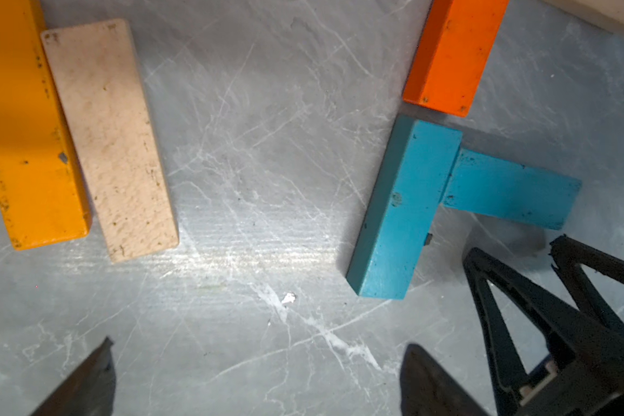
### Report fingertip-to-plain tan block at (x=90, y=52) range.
Around 112 mm, I'd say.

